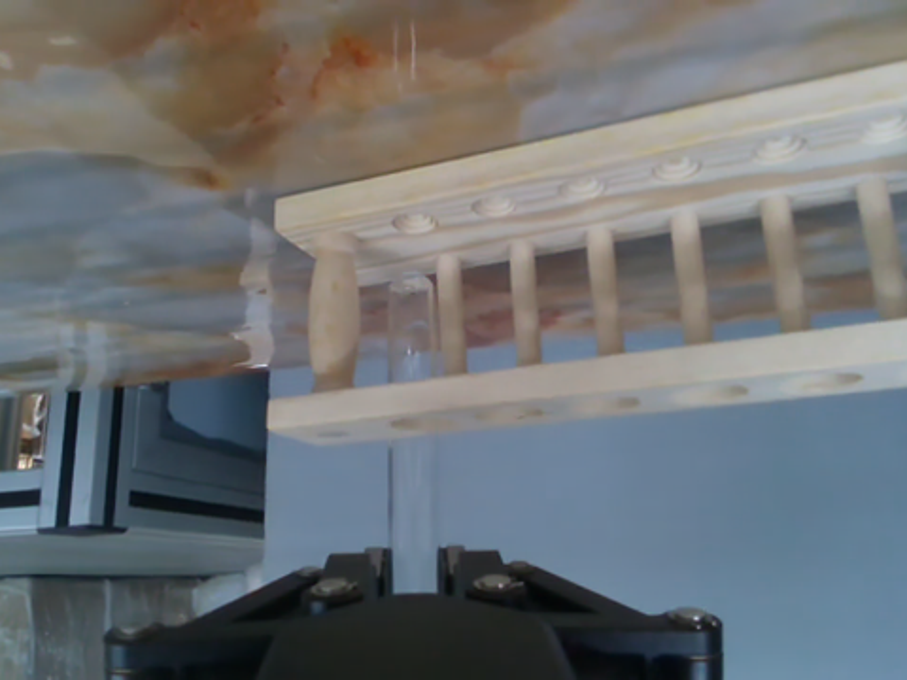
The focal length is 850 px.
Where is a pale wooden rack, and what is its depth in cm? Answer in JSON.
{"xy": [906, 125], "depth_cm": 24.7}
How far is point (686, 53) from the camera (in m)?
0.230
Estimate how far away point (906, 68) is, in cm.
23.5
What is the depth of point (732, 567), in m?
0.582
